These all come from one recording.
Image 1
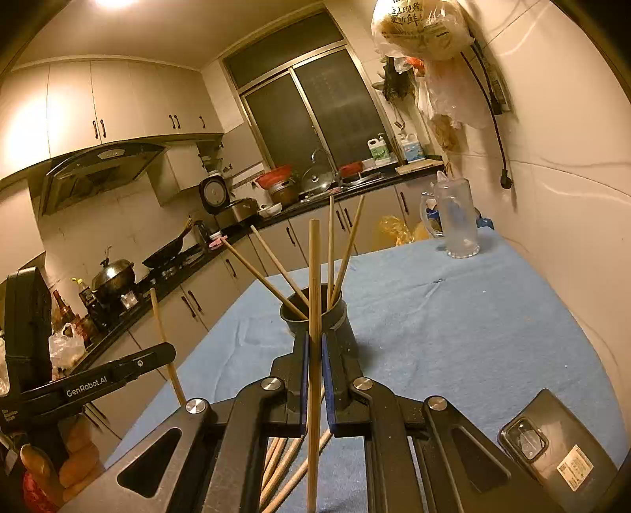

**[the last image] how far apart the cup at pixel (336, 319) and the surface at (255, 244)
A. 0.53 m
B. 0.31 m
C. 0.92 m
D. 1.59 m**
D

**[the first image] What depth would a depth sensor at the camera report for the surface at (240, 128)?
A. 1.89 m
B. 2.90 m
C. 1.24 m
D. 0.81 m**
A

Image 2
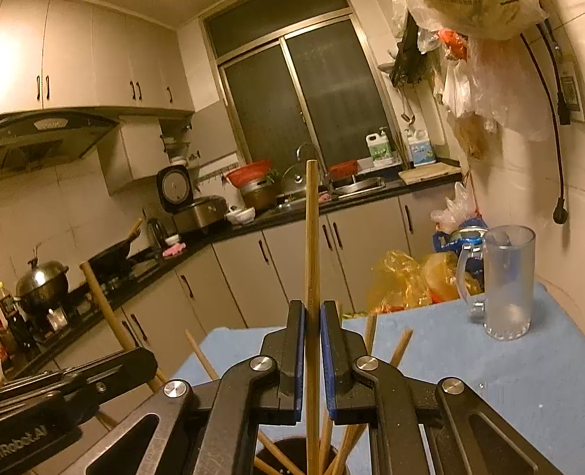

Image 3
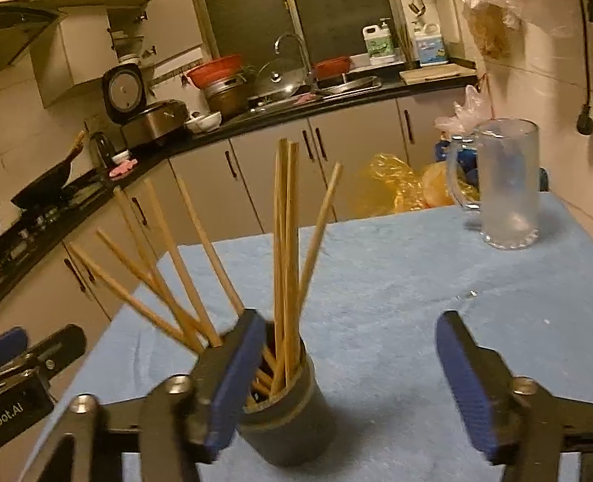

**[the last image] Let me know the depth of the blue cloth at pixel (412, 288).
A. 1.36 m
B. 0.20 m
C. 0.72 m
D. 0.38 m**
D

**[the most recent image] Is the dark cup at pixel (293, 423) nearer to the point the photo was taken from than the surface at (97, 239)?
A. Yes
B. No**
A

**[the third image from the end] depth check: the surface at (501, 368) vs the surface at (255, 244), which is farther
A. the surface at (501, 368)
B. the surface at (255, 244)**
B

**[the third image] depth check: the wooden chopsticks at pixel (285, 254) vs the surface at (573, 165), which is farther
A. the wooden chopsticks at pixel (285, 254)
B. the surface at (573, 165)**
B

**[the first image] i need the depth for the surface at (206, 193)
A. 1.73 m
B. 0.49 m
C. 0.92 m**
A

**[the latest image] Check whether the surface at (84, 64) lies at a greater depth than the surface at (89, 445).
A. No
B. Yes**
B

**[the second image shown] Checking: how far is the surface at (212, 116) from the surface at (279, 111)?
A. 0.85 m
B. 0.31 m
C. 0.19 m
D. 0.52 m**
D

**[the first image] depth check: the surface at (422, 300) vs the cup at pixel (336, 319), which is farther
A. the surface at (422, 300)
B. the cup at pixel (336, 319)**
A

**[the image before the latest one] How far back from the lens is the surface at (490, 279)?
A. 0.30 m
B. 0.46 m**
A

